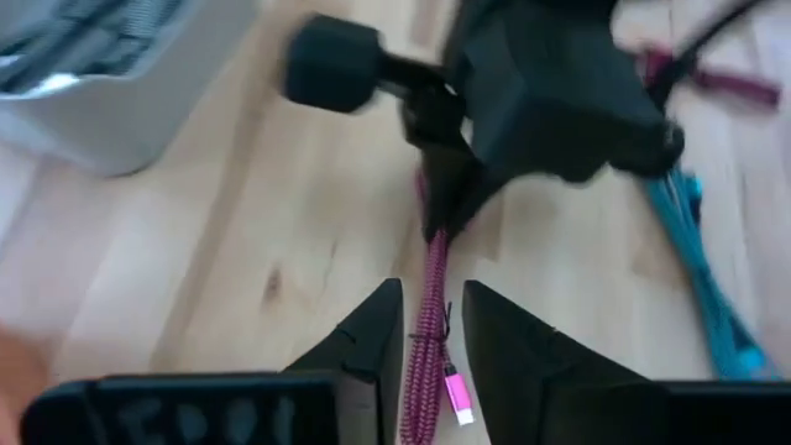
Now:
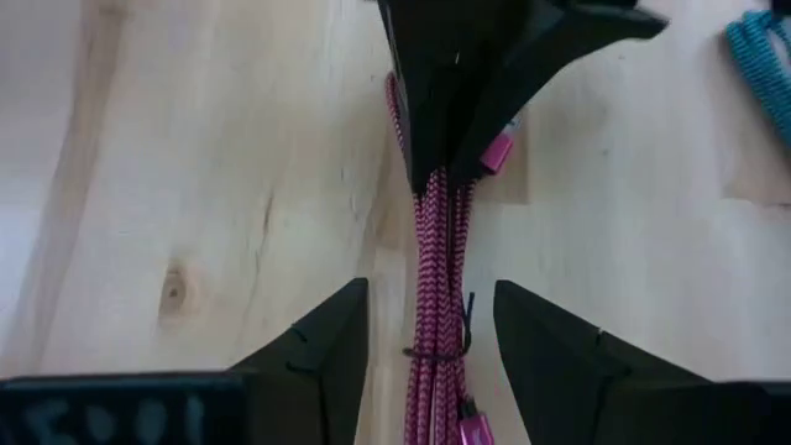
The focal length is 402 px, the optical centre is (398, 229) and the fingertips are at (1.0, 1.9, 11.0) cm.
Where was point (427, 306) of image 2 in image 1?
[427, 308]
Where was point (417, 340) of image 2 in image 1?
[418, 328]
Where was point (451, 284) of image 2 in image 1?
[442, 297]
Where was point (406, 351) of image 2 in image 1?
[410, 335]
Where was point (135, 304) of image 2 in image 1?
[248, 293]
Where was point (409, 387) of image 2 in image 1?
[411, 355]
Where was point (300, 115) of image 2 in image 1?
[360, 189]
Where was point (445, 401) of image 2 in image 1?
[432, 365]
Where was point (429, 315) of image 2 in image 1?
[427, 313]
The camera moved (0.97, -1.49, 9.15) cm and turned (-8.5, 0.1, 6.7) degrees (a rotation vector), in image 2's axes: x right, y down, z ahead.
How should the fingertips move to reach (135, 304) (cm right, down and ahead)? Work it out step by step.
In image 1: (248, 293)
Lens distortion: small
Corrected for the turn = (248, 293) rotated by (8.5, -0.1, -6.7) degrees = (254, 250)
Shift in x = 254 - 135 = 119 px
Pixels from centre = 254 - 398 = -144 px
Depth = (focal length * move right - pixels from centre * move ahead) / shift = (402 * 0.97 - (-144) * 9.15) / 119 = (389.94 - (-1317.6)) / 119 = 1707.54 / 119 = 14.3 cm
Right of the camera: about -9.5 cm
Down from the camera: about 2.7 cm
Offset = (right, down, depth) - fingertips = (-9.5, 2.7, 14.3) - (1.0, 1.9, 11.0) = (-10.5, 0.8, 3.3) cm
Between the fingers? no
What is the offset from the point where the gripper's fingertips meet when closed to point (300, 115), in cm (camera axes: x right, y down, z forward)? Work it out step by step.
In image 1: (360, 189)
Lens distortion: small
Corrected for the turn = (360, 189) rotated by (8.5, -0.1, -6.7) degrees = (350, 132)
Shift in x = 350 - 300 = 50 px
Pixels from centre = 350 - 398 = -48 px
Depth = (focal length * move right - pixels from centre * move ahead) / shift = (402 * 0.97 - (-48) * 9.15) / 50 = (389.94 - (-439.2)) / 50 = 829.14 / 50 = 16.6 cm
Right of the camera = (x - centre x) * depth / focal length = (300 - 398) * 16.6 / 402 = -4.0 cm
Down from the camera = (y - centre y) * depth / focal length = (115 - 229) * 16.6 / 402 = -4.7 cm
Offset = (right, down, depth) - fingertips = (-4.0, -4.7, 16.6) - (1.0, 1.9, 11.0) = (-5.0, -6.6, 5.6) cm
Between the fingers? no
